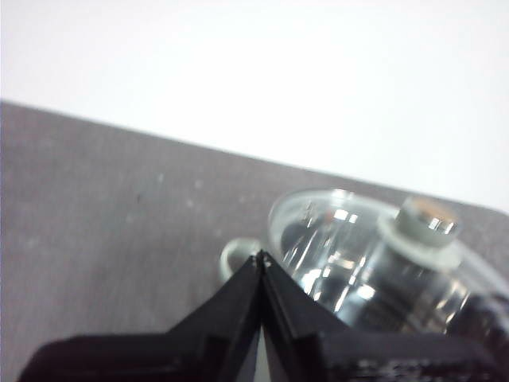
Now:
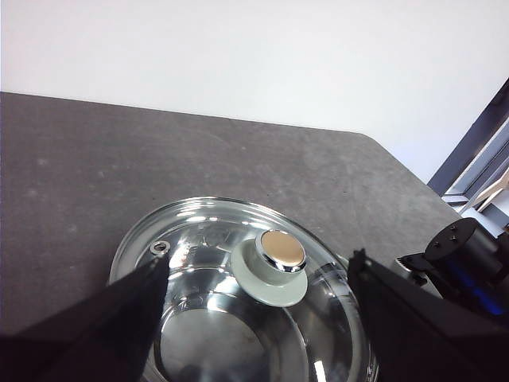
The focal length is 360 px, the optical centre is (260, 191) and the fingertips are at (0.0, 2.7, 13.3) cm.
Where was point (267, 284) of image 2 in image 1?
[419, 246]
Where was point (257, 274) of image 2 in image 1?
[409, 235]
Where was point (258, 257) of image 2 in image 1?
[410, 221]
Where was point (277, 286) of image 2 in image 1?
[429, 246]
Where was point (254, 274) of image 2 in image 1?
[406, 236]
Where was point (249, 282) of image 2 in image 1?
[401, 240]
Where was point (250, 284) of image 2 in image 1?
[402, 242]
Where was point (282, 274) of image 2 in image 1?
[437, 233]
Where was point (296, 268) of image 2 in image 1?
[449, 230]
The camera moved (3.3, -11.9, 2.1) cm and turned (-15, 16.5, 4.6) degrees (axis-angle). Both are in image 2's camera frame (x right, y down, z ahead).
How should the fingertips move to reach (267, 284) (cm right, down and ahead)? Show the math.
In image 1: (419, 246)
Lens distortion: small
Without the rotation = (419, 246) rotated by (15, -16.5, -4.6) degrees = (306, 142)
Shift in y = 142 - 284 = -142 px
Pixels from centre = 142 - 191 = -49 px
Depth = (focal length · move down - pixels from centre · move ahead) / shift = (360 · (-11.9) - (-49) · 2.1) / (-142) = (-4284 - (-102.9)) / (-142) = -4181.1 / (-142) = 29.4 cm
Right of the camera = (x - centre x) · depth / focal length = (267 - 260) · 29.4 / 360 = 0.6 cm
Down from the camera = (y - centre y) · depth / focal length = (284 - 191) · 29.4 / 360 = 7.6 cm
Offset = (right, down, depth) - fingertips = (0.6, 7.6, 29.4) - (0.0, 2.7, 13.3) = (0.6, 4.9, 16.1) cm
Would closing now pinch that exact spot? no
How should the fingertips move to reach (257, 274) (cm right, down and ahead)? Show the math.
In image 1: (409, 235)
Lens distortion: small
Without the rotation = (409, 235) rotated by (15, -16.5, -4.6) degrees = (297, 133)
Shift in y = 133 - 274 = -141 px
Pixels from centre = 133 - 191 = -58 px
Depth = (focal length · move down - pixels from centre · move ahead) / shift = (360 · (-11.9) - (-58) · 2.1) / (-141) = (-4284 - (-121.8)) / (-141) = -4162.2 / (-141) = 29.5 cm
Right of the camera = (x - centre x) · depth / focal length = (257 - 260) · 29.5 / 360 = -0.2 cm
Down from the camera = (y - centre y) · depth / focal length = (274 - 191) · 29.5 / 360 = 6.8 cm
Offset = (right, down, depth) - fingertips = (-0.2, 6.8, 29.5) - (0.0, 2.7, 13.3) = (-0.2, 4.1, 16.2) cm
Would closing now pinch that exact spot? no
